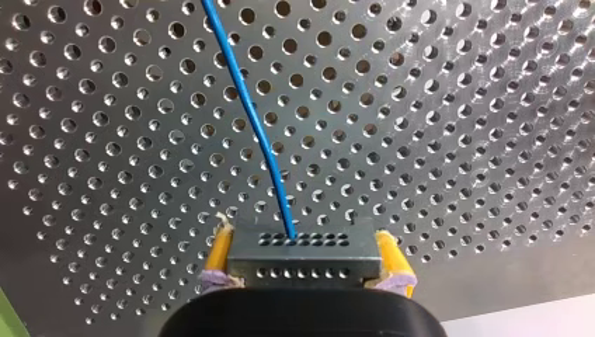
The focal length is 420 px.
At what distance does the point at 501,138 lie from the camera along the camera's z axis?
0.258 m

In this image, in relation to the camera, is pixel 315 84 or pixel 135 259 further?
pixel 135 259

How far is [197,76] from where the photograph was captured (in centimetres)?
23.4

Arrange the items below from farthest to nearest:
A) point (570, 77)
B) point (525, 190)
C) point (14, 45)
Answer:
point (525, 190) > point (570, 77) > point (14, 45)

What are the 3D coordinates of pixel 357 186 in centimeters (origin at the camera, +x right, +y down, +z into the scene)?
(3.7, 0.4, 26.8)

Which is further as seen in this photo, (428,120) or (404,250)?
(404,250)

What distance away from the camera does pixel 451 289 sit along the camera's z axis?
309 millimetres

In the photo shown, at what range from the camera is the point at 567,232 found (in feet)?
0.957

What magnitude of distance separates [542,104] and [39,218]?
31.5 cm

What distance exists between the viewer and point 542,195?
278 mm

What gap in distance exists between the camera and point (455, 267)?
300 millimetres

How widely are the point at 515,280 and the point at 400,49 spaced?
191mm

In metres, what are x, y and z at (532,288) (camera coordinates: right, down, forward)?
(0.172, 0.080, 0.313)

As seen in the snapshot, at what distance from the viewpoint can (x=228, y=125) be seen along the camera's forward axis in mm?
247

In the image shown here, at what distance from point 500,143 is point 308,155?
0.387ft

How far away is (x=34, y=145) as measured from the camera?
0.246 m

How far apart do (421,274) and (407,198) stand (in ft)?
0.201
